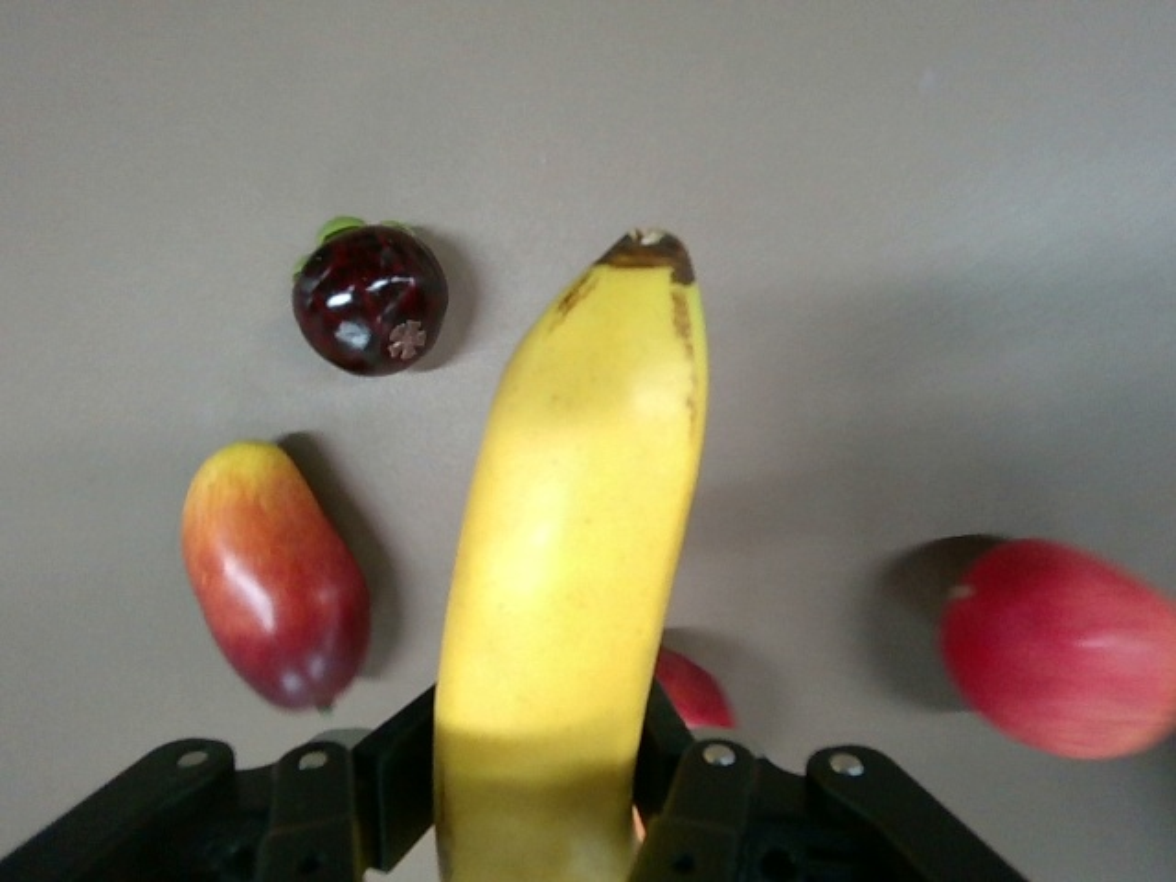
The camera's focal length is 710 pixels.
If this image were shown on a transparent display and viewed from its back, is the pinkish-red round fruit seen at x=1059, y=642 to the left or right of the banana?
left
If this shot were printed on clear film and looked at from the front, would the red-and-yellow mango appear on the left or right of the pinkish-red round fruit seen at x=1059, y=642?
left
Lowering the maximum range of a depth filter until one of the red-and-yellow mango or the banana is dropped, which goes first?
the red-and-yellow mango
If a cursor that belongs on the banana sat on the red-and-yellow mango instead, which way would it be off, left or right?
left
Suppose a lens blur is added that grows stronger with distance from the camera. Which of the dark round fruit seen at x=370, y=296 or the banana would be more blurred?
the dark round fruit
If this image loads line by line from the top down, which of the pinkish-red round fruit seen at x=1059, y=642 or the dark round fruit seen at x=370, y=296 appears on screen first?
the dark round fruit
